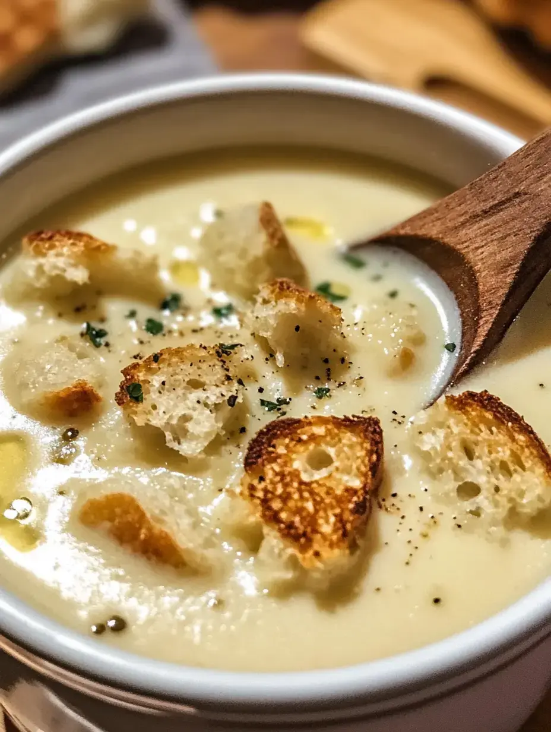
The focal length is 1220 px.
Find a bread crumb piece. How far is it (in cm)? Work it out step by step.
Position in the image: (182, 394)
Opposite edges: (116, 394), (241, 394)
Size in pixels = 241 − 116 = 125 px
Actual size ≈ 2.5 cm
Distance = focal length × actual size / size in pixels = 1220 × 2.5 / 125 = 24.4 cm
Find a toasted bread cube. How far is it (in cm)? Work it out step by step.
Position in the image: (313, 492)
Opposite edges: (300, 568), (326, 416)
Size in pixels = √((326 − 300)² + (568 − 416)²) = 154 px
Actual size ≈ 2.9 cm
Distance = focal length × actual size / size in pixels = 1220 × 2.9 / 154 = 23.0 cm
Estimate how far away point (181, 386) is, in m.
0.249
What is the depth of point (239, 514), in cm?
23.1
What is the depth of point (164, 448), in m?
0.250
